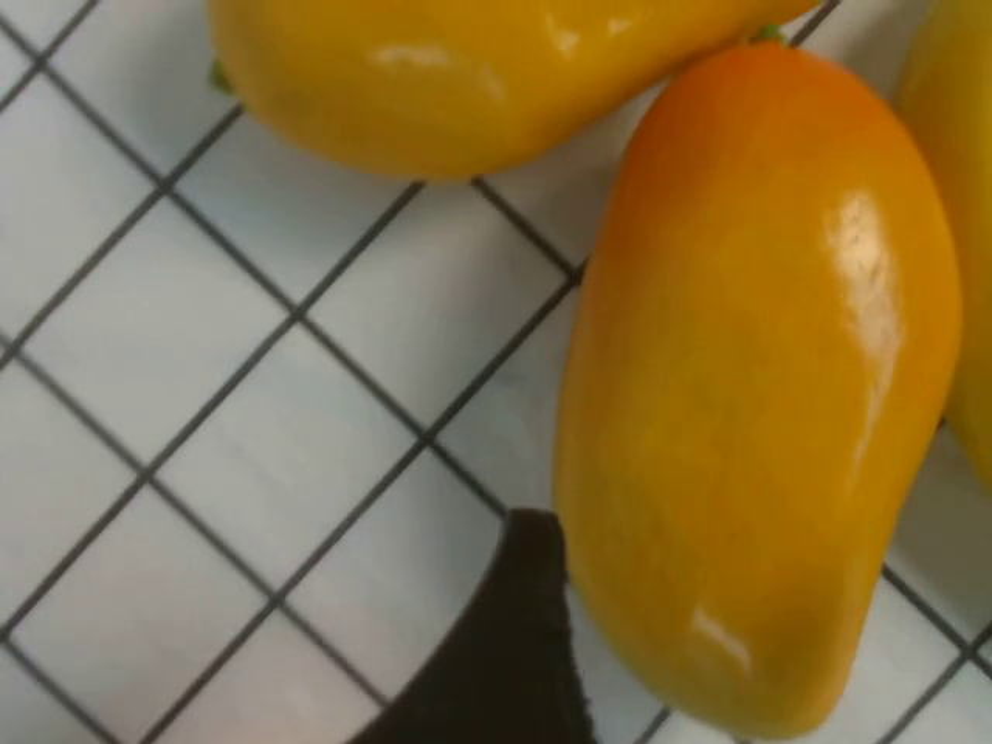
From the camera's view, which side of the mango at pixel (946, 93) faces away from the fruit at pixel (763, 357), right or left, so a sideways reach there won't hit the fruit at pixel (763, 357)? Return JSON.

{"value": "right"}

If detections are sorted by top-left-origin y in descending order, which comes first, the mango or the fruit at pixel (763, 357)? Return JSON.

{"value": "the fruit"}

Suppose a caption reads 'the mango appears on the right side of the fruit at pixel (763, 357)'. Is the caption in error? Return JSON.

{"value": "no"}

